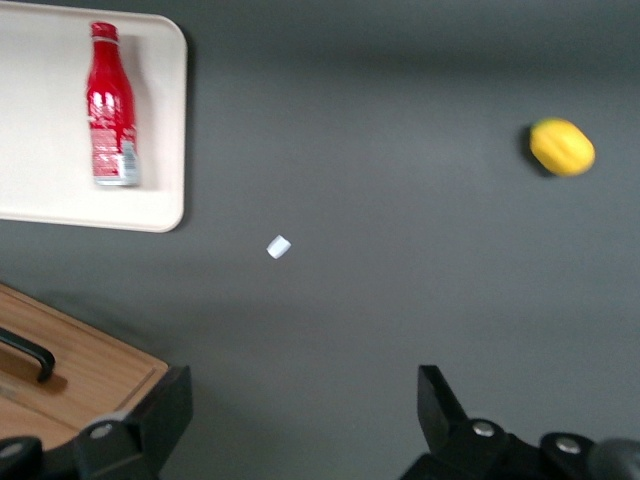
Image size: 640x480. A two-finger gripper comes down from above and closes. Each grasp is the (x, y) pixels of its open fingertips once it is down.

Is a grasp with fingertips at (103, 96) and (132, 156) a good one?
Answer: No

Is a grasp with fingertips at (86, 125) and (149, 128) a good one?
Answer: Yes

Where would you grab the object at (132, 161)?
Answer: [[82, 112], [150, 112]]

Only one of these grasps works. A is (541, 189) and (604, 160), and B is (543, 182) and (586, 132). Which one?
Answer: B

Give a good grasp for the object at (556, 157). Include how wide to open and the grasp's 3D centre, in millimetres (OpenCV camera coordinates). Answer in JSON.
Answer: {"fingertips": [[524, 165], [586, 131]], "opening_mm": 89, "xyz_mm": [299, -119, 495]}

